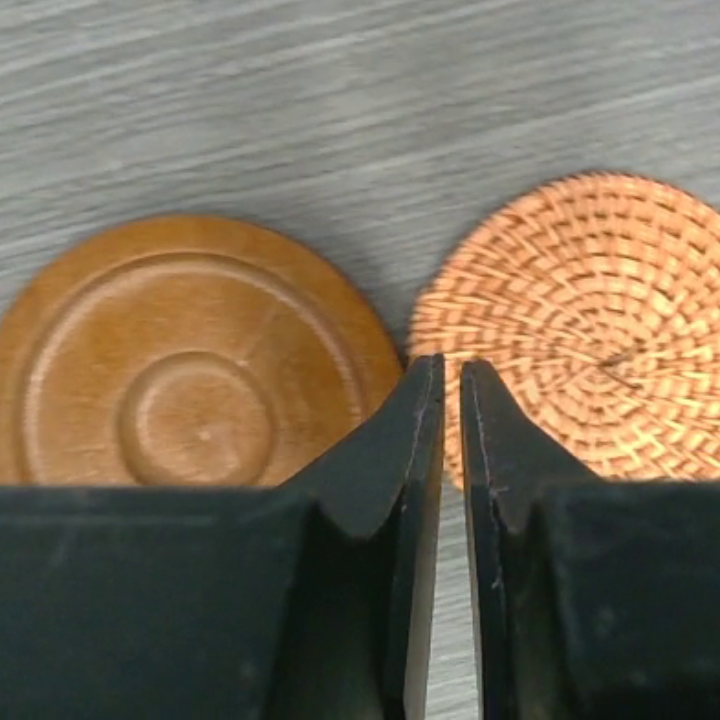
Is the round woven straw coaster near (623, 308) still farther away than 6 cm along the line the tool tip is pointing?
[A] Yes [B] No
B
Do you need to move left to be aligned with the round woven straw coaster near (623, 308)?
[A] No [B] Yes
A
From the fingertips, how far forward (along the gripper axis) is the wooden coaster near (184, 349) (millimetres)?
21 mm
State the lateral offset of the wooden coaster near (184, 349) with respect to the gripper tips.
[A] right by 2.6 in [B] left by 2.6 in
B
